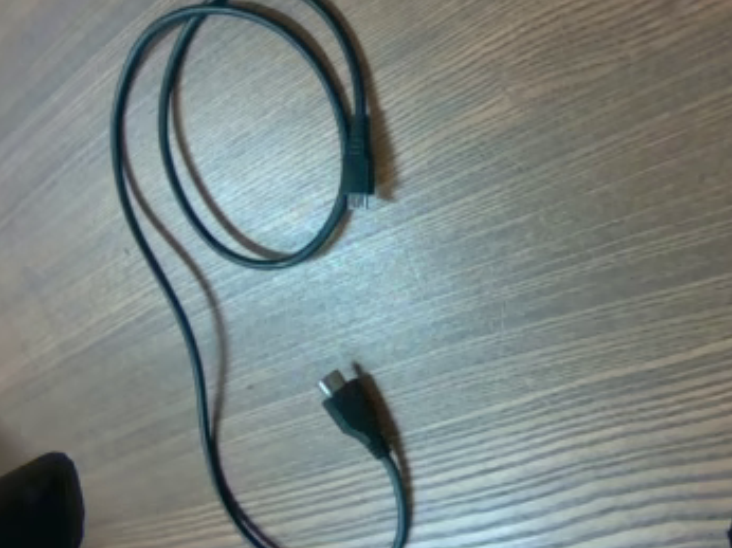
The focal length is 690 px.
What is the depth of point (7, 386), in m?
0.506
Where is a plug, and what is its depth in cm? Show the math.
Location: (350, 407)
Edge pixels: (332, 372), (374, 455)
Span in pixels = sqrt((374 - 332)**2 + (455 - 372)**2) = 93 px
Physical span ~ 4.8 cm
Distance from the camera = focal length * physical span / span in pixels = 690 * 4.8 / 93 = 35.6 cm
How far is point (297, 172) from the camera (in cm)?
35.7
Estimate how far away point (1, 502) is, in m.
0.077
